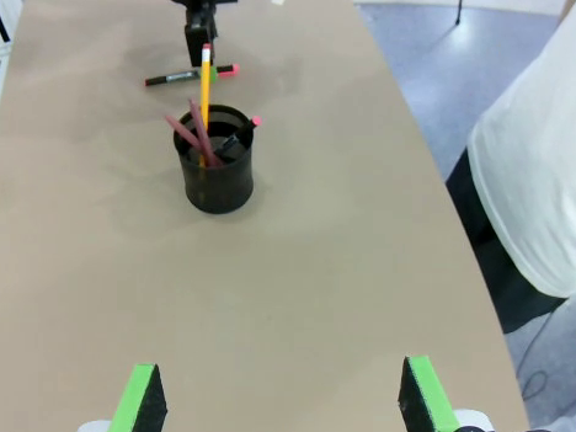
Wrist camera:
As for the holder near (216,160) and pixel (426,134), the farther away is pixel (426,134).
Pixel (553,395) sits 1331 mm from the camera.
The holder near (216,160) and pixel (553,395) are 1533 mm apart.
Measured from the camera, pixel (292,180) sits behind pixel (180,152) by 95 mm.
